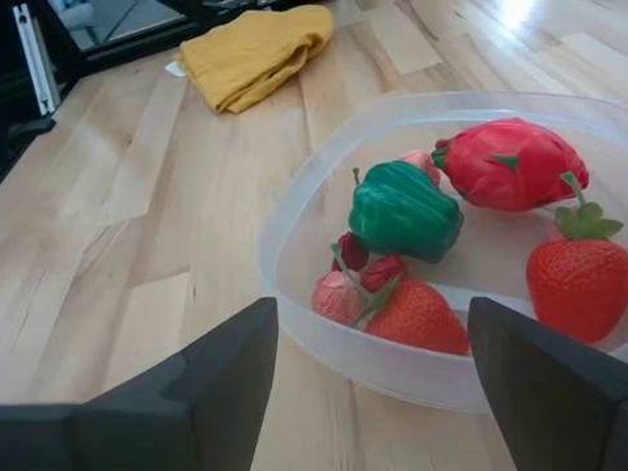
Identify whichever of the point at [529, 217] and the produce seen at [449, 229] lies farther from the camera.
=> the point at [529, 217]
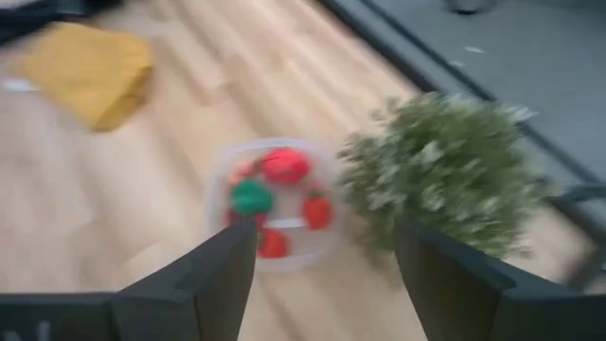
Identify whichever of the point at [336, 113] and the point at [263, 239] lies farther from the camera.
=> the point at [336, 113]
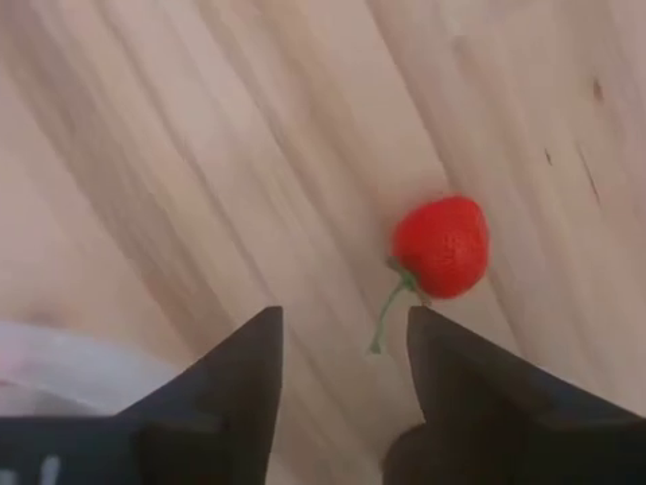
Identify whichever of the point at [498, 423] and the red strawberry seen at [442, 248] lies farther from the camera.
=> the red strawberry seen at [442, 248]
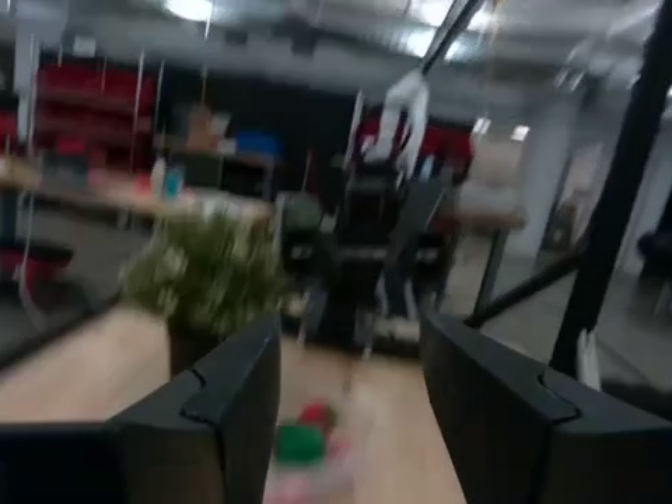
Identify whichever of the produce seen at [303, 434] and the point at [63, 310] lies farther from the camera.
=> the point at [63, 310]
